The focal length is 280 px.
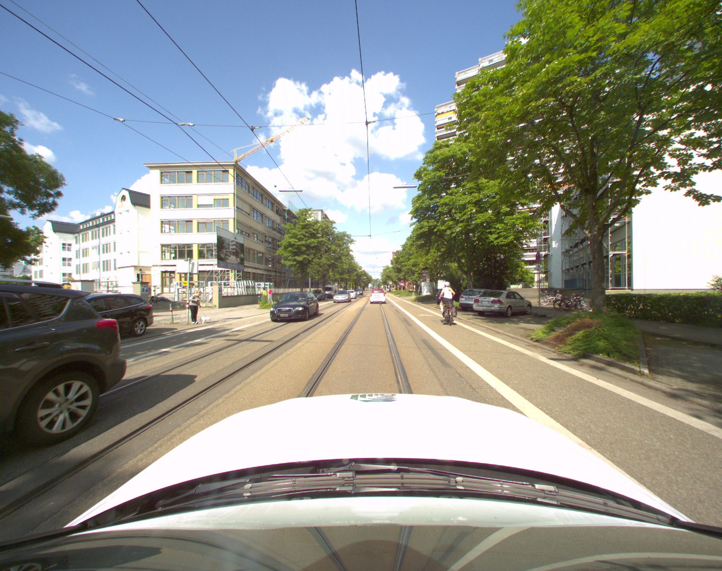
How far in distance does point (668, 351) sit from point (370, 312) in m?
13.3

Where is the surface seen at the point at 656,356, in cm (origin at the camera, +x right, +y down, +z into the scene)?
(662, 158, 604)

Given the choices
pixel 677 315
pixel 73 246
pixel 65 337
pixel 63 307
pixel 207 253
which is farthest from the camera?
pixel 73 246

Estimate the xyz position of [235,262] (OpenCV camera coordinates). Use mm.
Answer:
(-12073, -2201, 27368)

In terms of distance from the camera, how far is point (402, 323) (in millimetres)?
12190

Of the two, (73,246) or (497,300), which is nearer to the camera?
(497,300)

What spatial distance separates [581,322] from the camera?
21.9 feet

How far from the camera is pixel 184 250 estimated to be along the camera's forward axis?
44525mm

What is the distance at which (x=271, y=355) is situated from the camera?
6.61m

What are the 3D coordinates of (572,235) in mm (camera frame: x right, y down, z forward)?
(9416, -2203, 12138)

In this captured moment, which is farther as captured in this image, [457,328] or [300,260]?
[300,260]

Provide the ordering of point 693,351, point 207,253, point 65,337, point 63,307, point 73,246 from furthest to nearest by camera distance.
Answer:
point 73,246 > point 207,253 > point 693,351 > point 63,307 > point 65,337

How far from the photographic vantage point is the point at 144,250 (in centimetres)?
5364

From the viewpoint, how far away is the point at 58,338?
292cm

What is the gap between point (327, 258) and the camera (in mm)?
46239

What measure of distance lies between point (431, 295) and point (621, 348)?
28.8 m

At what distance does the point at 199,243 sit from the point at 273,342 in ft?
142

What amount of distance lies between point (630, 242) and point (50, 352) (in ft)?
74.5

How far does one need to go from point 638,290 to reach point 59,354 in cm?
2149

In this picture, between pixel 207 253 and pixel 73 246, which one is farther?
pixel 73 246

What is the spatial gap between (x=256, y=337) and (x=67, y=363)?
631cm

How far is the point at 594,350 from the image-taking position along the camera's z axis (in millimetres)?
5858

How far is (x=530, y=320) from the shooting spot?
13121 mm
